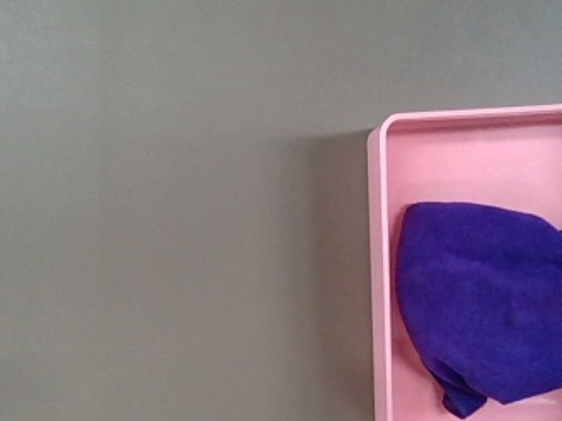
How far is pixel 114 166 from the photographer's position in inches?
21.88

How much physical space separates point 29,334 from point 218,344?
6.74 inches

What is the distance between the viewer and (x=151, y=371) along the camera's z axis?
22.74 inches

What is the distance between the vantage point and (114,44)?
1.792 feet

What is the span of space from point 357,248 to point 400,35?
182 mm

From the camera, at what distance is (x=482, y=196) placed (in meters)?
0.581

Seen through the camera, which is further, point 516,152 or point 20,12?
point 516,152

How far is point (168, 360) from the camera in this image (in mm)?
578

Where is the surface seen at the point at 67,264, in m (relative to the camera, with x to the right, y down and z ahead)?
(-0.188, 0.048, 0.562)

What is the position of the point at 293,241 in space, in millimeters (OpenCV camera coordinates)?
(11, 28, 574)

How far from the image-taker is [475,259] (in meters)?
0.567

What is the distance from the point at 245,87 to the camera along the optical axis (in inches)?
21.92

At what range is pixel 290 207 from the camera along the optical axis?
571 mm

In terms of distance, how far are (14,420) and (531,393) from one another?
46.8 cm

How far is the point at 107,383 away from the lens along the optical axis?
57.6 centimetres

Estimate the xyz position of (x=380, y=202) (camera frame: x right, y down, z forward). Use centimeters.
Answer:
(7.3, -0.5, 48.3)

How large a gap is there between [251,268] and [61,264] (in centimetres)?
16.8

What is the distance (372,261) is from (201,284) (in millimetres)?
153

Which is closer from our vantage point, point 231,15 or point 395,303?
point 231,15

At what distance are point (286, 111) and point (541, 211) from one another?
242mm
